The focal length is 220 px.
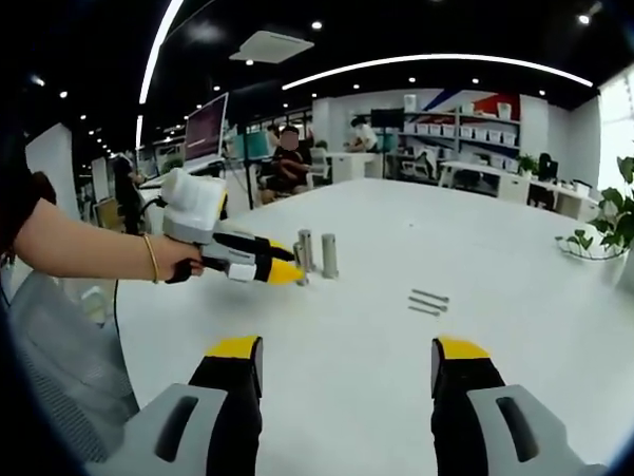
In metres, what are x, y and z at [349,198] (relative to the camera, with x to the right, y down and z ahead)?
(0.110, -0.133, 0.746)

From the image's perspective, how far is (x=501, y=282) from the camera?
25.8 centimetres

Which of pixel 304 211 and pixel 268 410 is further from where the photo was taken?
pixel 304 211

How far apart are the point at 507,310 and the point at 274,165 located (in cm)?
257.8

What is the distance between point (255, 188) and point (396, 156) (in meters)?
3.543

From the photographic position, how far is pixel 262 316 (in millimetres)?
256

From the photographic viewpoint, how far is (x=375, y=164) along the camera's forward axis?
382.7cm

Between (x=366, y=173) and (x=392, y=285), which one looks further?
(x=366, y=173)

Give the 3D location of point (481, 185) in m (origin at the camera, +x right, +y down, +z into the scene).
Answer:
(2.788, -0.927, 3.000)

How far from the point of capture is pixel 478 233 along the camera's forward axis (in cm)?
42.9

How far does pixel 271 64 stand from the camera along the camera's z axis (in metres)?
3.396

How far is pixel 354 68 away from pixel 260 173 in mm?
3191

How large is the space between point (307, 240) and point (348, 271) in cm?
7.9

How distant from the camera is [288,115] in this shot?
17.865 feet

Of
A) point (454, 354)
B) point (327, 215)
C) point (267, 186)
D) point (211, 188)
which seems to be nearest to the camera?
point (454, 354)

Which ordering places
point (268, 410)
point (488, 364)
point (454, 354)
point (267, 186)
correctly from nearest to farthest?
point (488, 364) → point (454, 354) → point (268, 410) → point (267, 186)

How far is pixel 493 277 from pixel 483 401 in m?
0.301

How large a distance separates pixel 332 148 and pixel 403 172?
232.1 centimetres

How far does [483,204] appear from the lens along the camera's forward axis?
66.3 cm

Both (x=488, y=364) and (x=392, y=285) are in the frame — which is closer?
(x=488, y=364)

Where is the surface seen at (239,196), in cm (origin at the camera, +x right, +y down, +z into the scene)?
(-76.6, -40.6, 210.5)

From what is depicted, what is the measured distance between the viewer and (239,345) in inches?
5.16

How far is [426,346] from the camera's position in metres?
0.189
